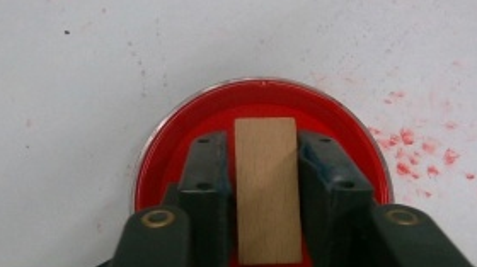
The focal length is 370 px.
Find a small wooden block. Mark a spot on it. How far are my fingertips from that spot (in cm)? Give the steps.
Where the fingertips would meet: at (258, 171), depth ~ 10.8 cm
Small wooden block: at (264, 135), depth ~ 9.8 cm
Forward = object depth - fingertip depth = 9.8 - 10.8 = -1.0 cm
Right of the fingertips ~ 0.1 cm
Down from the fingertips ~ -0.9 cm
Distance = sqrt(forward**2 + right**2 + down**2) = sqrt((-1.0)**2 + 0.1**2 + (-0.9)**2) = 1.3 cm
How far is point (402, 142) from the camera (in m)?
0.129
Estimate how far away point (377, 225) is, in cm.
7.2
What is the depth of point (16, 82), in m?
0.133
